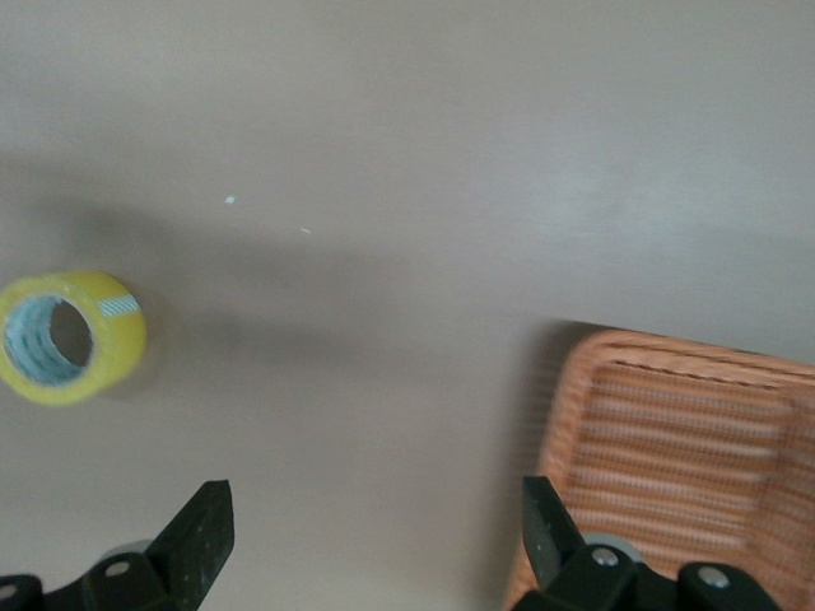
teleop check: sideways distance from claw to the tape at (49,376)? It's 29.6 cm left.
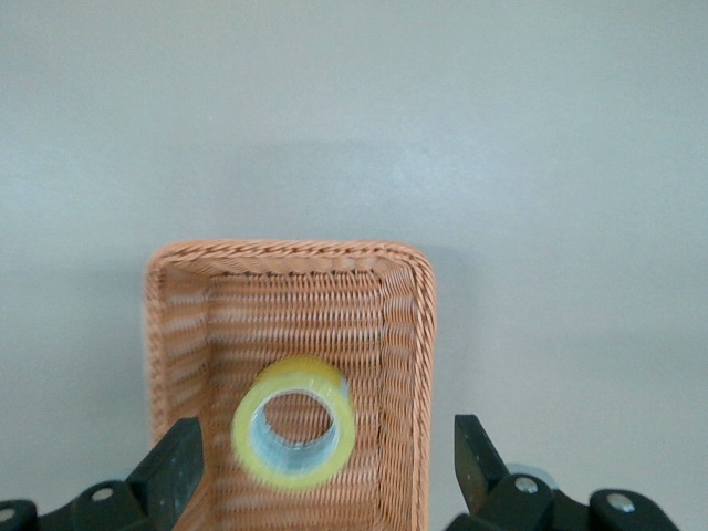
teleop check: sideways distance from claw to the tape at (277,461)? It's 6.1 cm left.
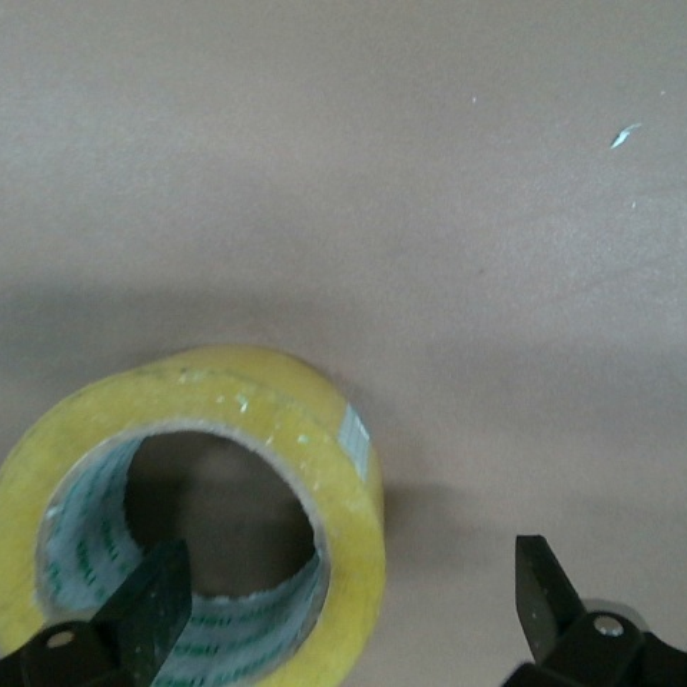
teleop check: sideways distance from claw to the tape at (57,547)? It's 7.8 cm left.
